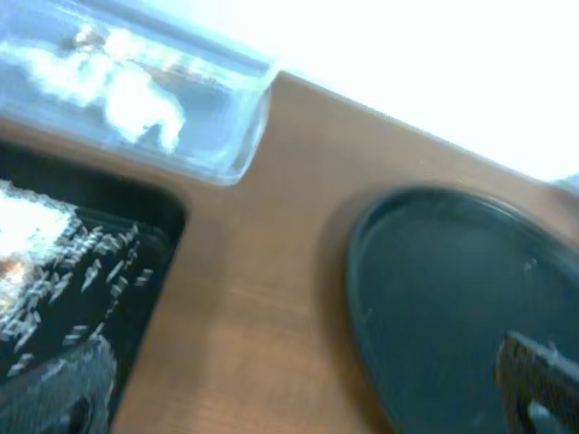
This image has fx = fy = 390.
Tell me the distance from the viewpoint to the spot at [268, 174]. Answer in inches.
Depth: 15.3in.
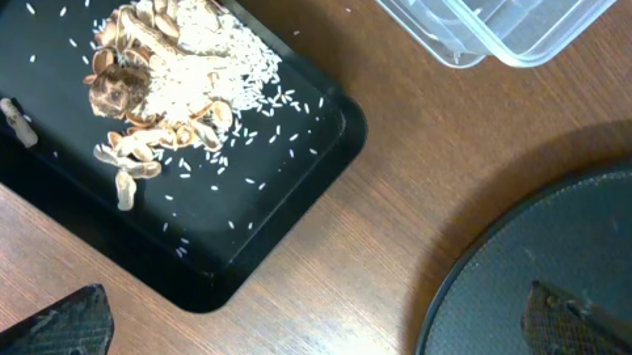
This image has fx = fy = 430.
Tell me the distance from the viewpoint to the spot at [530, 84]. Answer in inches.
Depth: 12.6in.
